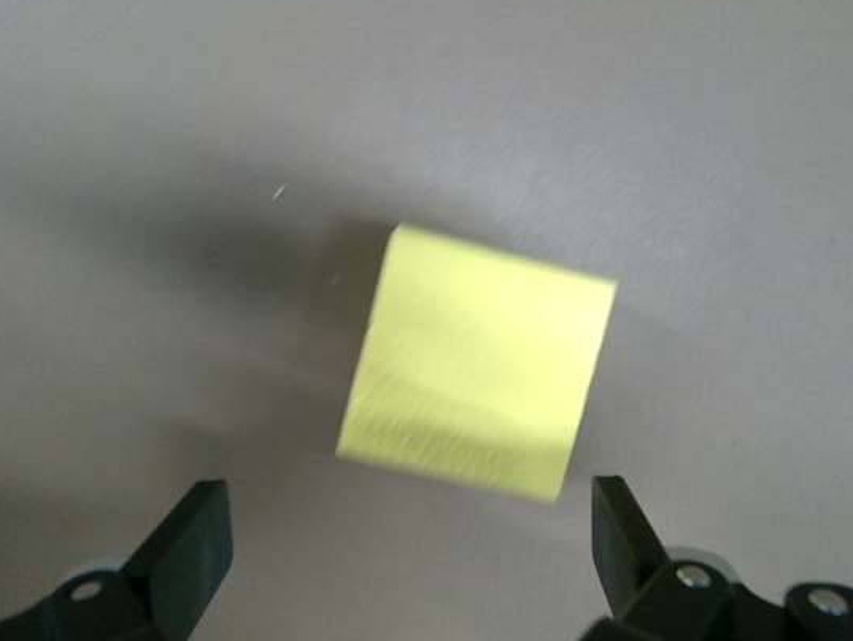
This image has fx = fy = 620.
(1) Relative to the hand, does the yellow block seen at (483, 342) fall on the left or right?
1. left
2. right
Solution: 2
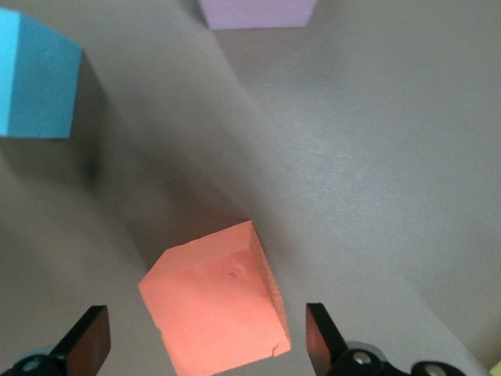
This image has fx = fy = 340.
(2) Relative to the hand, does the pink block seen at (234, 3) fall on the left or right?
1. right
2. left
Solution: 1
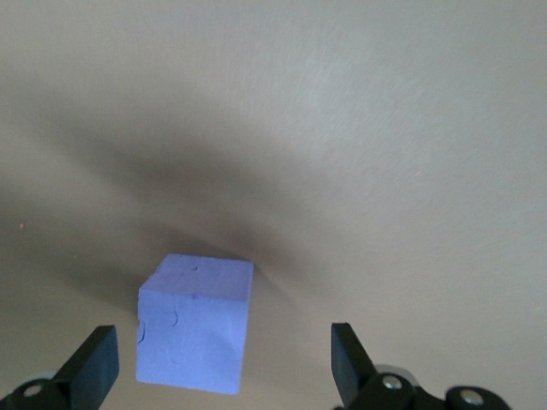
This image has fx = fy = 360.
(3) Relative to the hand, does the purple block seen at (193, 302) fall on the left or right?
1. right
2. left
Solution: 2
